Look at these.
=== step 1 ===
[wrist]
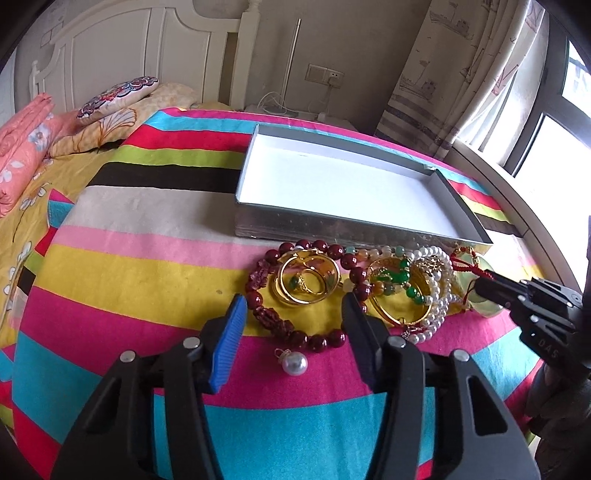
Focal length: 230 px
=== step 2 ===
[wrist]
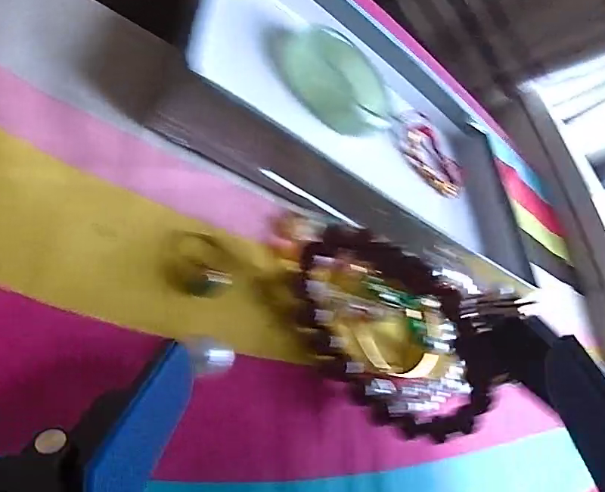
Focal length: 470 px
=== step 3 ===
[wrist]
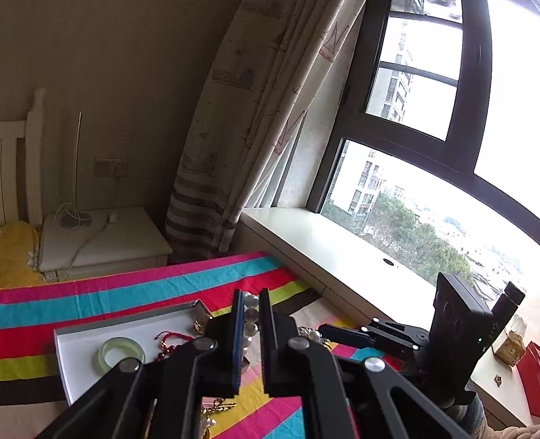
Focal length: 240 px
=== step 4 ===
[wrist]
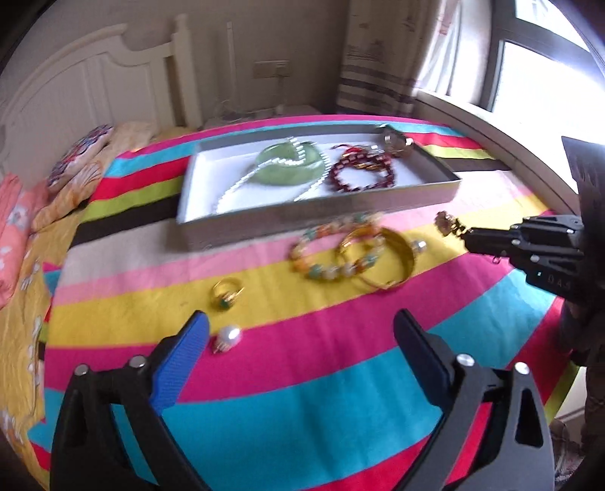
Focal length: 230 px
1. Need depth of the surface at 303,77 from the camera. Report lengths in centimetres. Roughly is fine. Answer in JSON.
{"value_cm": 90}
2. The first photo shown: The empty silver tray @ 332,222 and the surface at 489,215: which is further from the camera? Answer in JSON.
{"value": "surface at 489,215"}
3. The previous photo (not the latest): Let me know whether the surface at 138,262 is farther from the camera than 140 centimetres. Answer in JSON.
{"value": false}
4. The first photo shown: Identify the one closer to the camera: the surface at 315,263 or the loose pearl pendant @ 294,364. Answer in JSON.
{"value": "loose pearl pendant @ 294,364"}
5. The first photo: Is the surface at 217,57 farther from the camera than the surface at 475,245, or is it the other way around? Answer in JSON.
{"value": "surface at 217,57"}
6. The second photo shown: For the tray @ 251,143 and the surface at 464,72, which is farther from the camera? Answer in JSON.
{"value": "surface at 464,72"}
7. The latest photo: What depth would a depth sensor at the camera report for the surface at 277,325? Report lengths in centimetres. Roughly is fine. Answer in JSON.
{"value_cm": 14}
